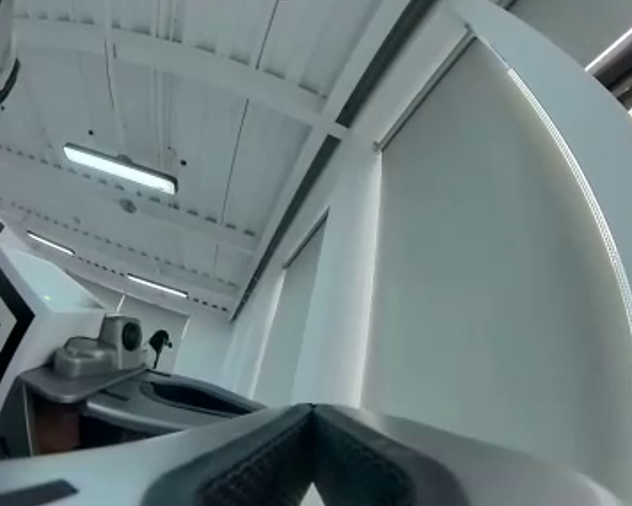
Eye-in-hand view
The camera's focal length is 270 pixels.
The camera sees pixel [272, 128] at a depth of 1.8 meters.
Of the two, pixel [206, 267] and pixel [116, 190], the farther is pixel [206, 267].
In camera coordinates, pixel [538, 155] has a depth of 0.5 meters.
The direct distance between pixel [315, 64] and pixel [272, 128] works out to 0.5 meters.
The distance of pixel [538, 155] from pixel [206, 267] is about 3.8 meters.
